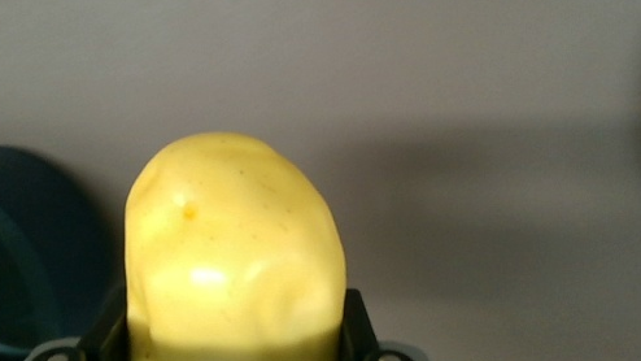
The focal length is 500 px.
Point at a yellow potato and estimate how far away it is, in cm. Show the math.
Pixel: (235, 251)
Opposite edges: (127, 285), (344, 285)
Size in the image = 344 - 127 = 217 px
Physical size ~ 5.8 cm
Distance = focal length * physical size / size in the image = 500 * 5.8 / 217 = 13.4 cm
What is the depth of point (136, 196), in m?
0.14
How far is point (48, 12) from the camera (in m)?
0.32
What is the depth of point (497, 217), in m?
0.30
